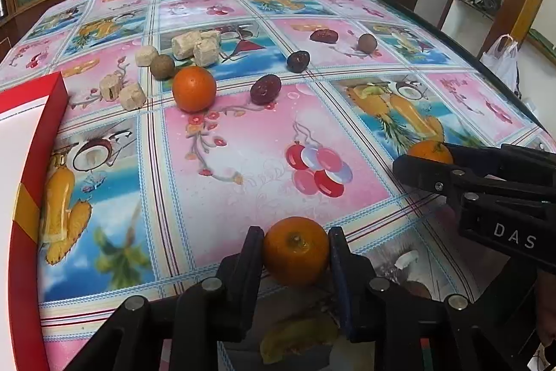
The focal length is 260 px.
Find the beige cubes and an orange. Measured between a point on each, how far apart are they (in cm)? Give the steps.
Beige cubes: at (196, 47), depth ~ 20.7 cm
Orange: at (297, 251), depth ~ 10.1 cm
Difference across the image ~ 16.5 cm
Depth difference = 20.7 - 10.1 = 10.6 cm
Distance = sqrt(difference across the image**2 + depth difference**2) = sqrt(16.5**2 + 10.6**2) = 19.6 cm
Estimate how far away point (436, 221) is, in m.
0.150
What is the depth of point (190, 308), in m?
0.064
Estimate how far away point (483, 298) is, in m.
0.117
